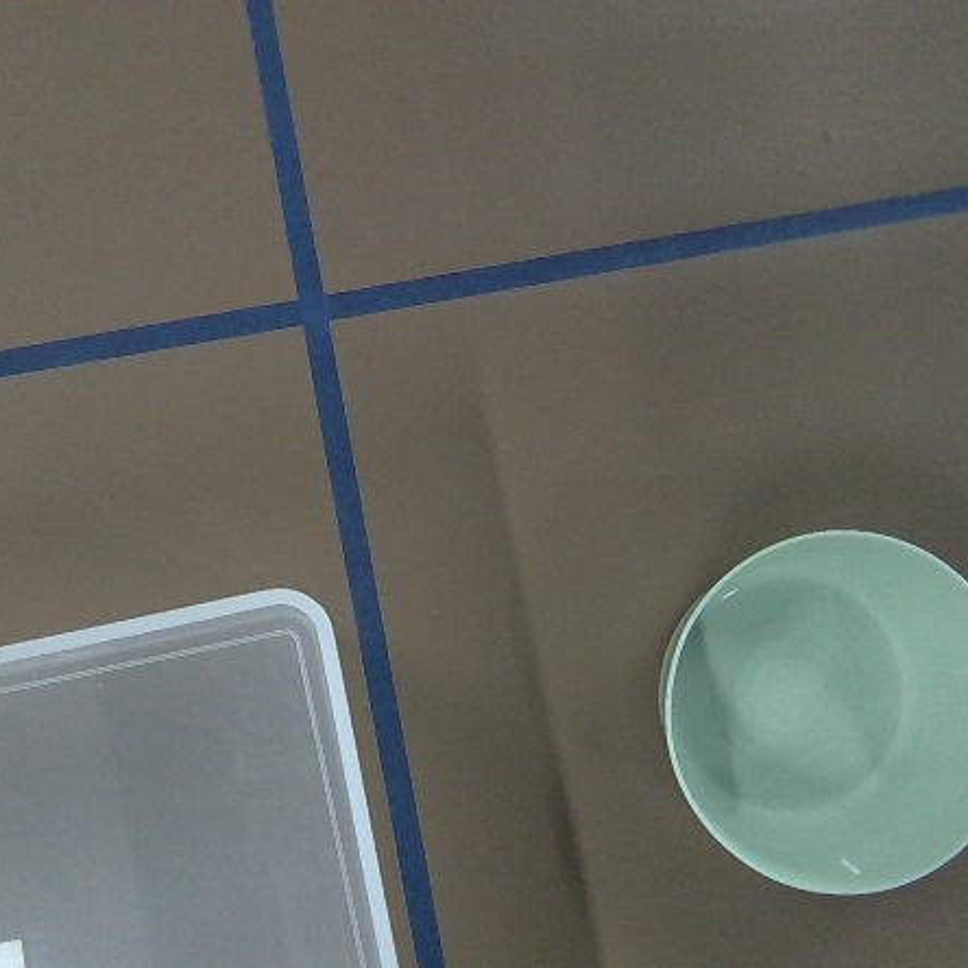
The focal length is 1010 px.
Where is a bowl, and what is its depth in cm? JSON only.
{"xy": [840, 714], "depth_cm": 37.1}
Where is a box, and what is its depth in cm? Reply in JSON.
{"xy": [312, 631], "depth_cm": 28.5}
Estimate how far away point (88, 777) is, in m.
0.364
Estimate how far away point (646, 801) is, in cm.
37.1
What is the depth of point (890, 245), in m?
0.382
